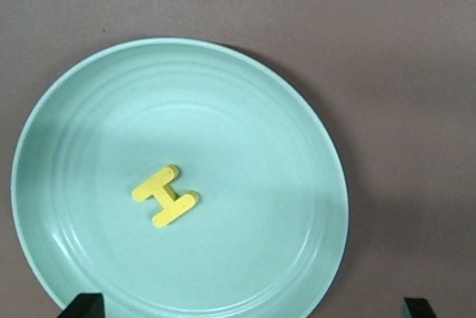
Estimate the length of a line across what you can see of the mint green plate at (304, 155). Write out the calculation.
Actual size ≈ 19.8 cm
Edges: (43, 95), (317, 303)
Size in pixels = sqrt((317 - 43)^2 + (303 - 95)^2) = 344 px
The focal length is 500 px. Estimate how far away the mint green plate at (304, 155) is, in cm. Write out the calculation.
Depth = focal length * actual size / size in pixels = 500 * 19.8 / 344 = 28.8 cm
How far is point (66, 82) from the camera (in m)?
0.282
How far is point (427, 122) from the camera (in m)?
0.299
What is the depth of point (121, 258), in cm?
32.3
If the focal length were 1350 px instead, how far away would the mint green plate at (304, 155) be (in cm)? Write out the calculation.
Depth = focal length * actual size / size in pixels = 1350 * 19.8 / 344 = 77.7 cm
